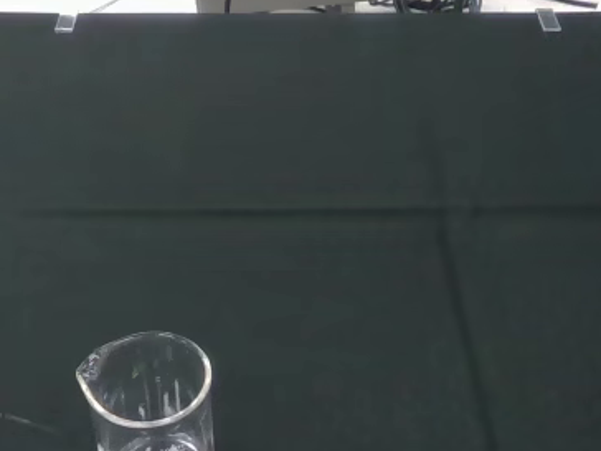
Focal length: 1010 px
How far do you reckon the point at (63, 284) is from the point at (522, 260), in centimetres? Roughly is fine.
About 34cm.
Kindly provide the distance between the point at (248, 48) and the point at (157, 248). Answer in centimetres. Roughly is fine.
About 31cm.
Between the point at (157, 60) and the point at (522, 260), what's closest to the camera?
The point at (522, 260).
How far into the scene is the point at (157, 248), counting from the camera, in centimetres? Roughly is fine.
About 76cm.
Where along the depth axis is the point at (316, 195), counting from the camera, in centimetres? Roughly is fine.
About 82cm.
